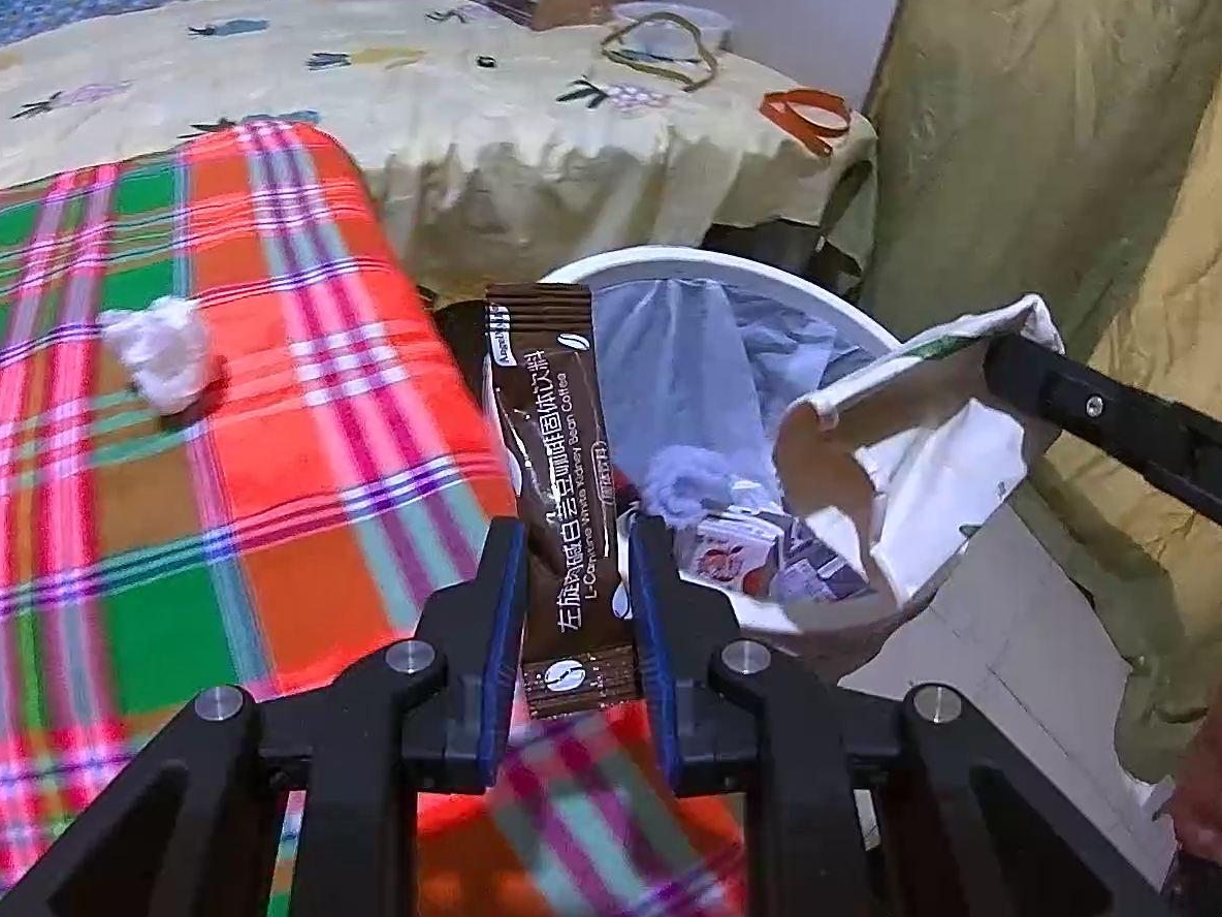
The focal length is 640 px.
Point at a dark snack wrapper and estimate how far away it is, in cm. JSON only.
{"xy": [540, 338], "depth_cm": 14.0}
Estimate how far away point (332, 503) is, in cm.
20.4
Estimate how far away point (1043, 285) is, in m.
0.78
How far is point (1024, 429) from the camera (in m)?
0.15
